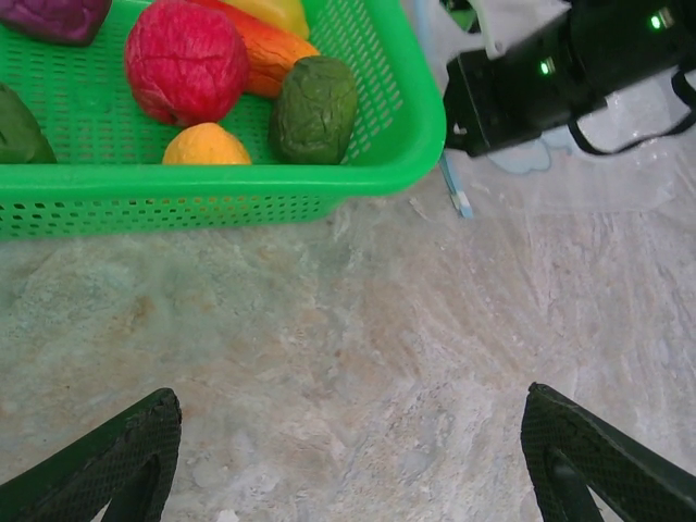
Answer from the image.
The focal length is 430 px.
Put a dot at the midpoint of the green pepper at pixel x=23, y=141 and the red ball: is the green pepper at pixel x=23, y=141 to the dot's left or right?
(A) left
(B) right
(A)
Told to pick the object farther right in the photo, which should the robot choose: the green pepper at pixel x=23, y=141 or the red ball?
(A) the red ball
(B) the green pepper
(A)
